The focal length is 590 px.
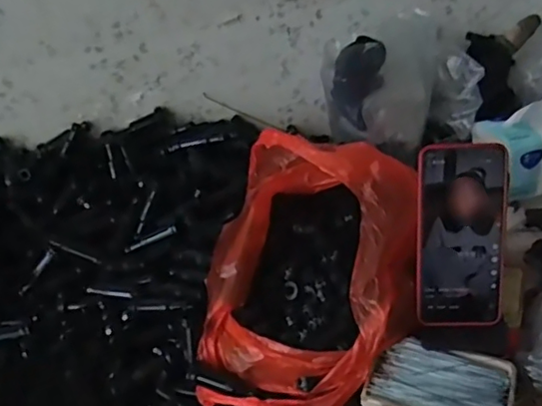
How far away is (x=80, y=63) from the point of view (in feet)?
2.447

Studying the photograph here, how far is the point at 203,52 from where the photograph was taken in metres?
0.776

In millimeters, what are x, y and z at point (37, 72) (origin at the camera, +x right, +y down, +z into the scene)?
(-270, -145, 738)

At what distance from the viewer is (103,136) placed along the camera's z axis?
77.8cm

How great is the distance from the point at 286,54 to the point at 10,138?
36.0 cm

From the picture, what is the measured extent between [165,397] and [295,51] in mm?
482

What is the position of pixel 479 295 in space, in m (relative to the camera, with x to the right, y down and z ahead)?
(0.193, 0.087, 0.528)

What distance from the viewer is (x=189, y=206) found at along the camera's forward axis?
0.659 meters

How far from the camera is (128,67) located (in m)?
0.763

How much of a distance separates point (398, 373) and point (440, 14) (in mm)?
524

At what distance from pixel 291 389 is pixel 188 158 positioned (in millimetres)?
326

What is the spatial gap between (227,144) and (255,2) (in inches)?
6.71

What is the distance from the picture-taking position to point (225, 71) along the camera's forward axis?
0.794 m

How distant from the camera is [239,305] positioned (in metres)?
0.563

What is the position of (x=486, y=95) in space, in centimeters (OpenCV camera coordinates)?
(27.4, -13.0, 76.3)

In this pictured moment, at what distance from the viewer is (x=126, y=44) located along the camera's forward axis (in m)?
0.749

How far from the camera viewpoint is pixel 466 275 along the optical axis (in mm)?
529
